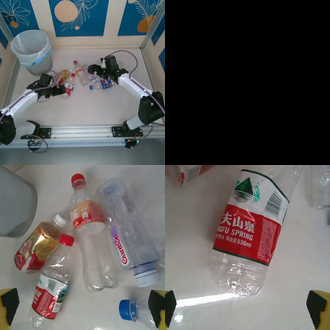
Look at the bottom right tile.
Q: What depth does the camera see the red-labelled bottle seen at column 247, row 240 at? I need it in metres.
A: 0.138
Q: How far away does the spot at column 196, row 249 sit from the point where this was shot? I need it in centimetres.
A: 16.0
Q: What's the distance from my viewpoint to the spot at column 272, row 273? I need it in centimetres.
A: 21.9
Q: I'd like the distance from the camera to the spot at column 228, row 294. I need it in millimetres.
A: 186
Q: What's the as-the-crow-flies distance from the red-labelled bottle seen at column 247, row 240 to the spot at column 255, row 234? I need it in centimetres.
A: 1.1
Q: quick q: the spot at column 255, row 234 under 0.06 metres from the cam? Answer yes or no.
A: No
